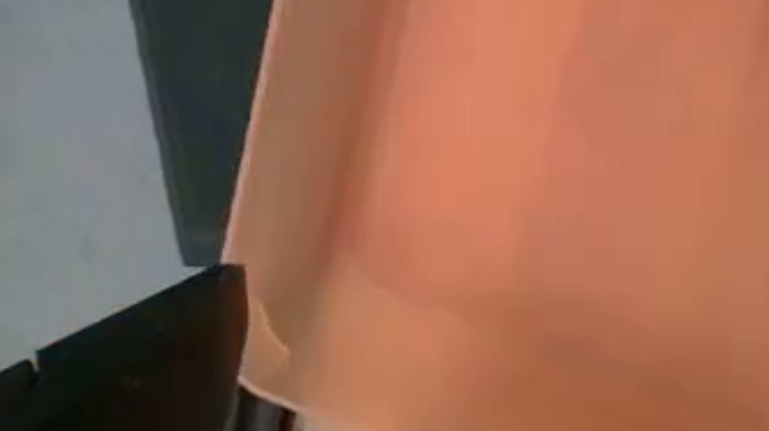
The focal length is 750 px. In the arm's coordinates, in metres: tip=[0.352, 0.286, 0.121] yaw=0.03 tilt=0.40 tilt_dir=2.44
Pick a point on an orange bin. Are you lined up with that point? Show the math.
Orange bin: at (614, 91)
Where the gripper would land: (596, 183)
Offset right in the picture ≈ 0.006 m
Offset up in the picture ≈ 0.027 m
Picture right, in the arm's axes = (cos(yaw), sin(yaw)) = (cos(0.03), sin(0.03)) = (1.000, 0.030)
Picture up, in the arm's axes = (-sin(yaw), cos(yaw)) = (-0.030, 1.000)
Move = offset right × picture right + offset up × picture up = 0.006 × (1.000, 0.030) + 0.027 × (-0.030, 1.000) = (0.005, 0.027) m
Target = tip + move = (0.352, 0.286) + (0.005, 0.027) = (0.357, 0.313) m
Distance to move = √(0.005² + 0.027²) = 0.027 m
Lined up (within 0.02 m)? 0.027 ≥ 0.02, so no
